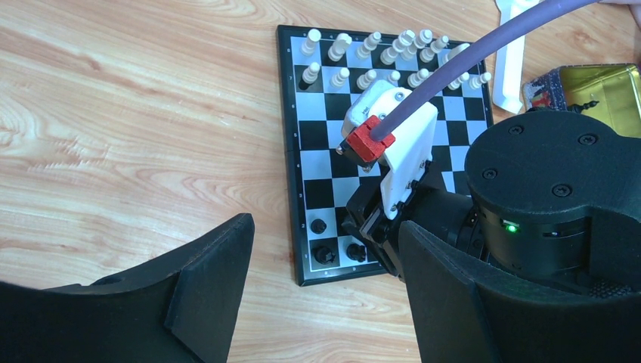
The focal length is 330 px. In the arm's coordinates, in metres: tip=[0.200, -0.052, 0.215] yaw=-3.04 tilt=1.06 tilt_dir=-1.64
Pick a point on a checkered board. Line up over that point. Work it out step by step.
Checkered board: at (326, 178)
Spot straight below the gripper: (268, 231)
Offset right in the picture ≈ 0.056 m
Offset up in the picture ≈ 0.058 m
Picture right, in the arm's axes = (cos(yaw), sin(yaw)) = (cos(-3.04), sin(-3.04)) = (-0.995, -0.101)
Picture up, in the arm's axes = (-sin(yaw), cos(yaw)) = (0.101, -0.995)
Move = offset right × picture right + offset up × picture up = 0.056 × (-0.995, -0.101) + 0.058 × (0.101, -0.995) = (-0.050, -0.063) m
Goal = tip + move = (0.200, -0.052) + (-0.050, -0.063) = (0.150, -0.115) m
Distance to move = √((-0.050)² + (-0.063)²) = 0.080 m
Lined up before moving (within 0.02 m)? 0.080 ≥ 0.02, so no
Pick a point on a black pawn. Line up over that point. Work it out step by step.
Black pawn: at (319, 226)
Spot straight below the gripper: (268, 231)
Offset right in the picture ≈ 0.050 m
Offset up in the picture ≈ 0.006 m
Picture right, in the arm's axes = (cos(yaw), sin(yaw)) = (cos(-3.04), sin(-3.04)) = (-0.995, -0.101)
Picture up, in the arm's axes = (-sin(yaw), cos(yaw)) = (0.101, -0.995)
Move = offset right × picture right + offset up × picture up = 0.050 × (-0.995, -0.101) + 0.006 × (0.101, -0.995) = (-0.049, -0.011) m
Goal = tip + move = (0.200, -0.052) + (-0.049, -0.011) = (0.151, -0.063) m
Distance to move = √((-0.049)² + (-0.011)²) = 0.050 m
Lined up before moving (within 0.02 m)? 0.050 ≥ 0.02, so no
